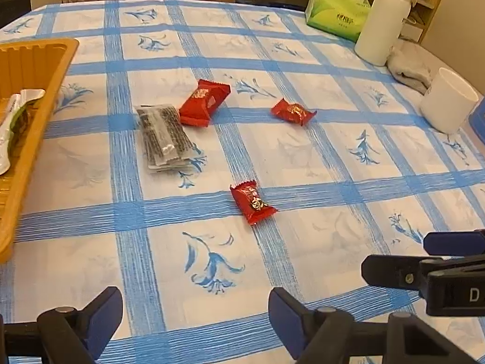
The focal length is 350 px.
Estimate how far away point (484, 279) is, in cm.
10.2
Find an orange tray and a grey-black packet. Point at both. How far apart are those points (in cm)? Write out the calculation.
Orange tray: pixel (45, 54), depth: about 33.6 cm
Grey-black packet: pixel (164, 134), depth: about 32.2 cm
Difference in the image plane: about 17.4 cm
Depth difference = 33.6 - 32.2 = 1.4 cm
Total distance = sqrt(difference in the image plane^2 + depth difference^2) = sqrt(17.4^2 + 1.4^2) = 17.5 cm
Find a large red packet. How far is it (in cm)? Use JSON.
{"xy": [204, 102], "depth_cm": 35.0}
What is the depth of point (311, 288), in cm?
27.0
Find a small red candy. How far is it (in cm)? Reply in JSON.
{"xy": [292, 112], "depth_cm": 38.3}
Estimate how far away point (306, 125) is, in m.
0.395
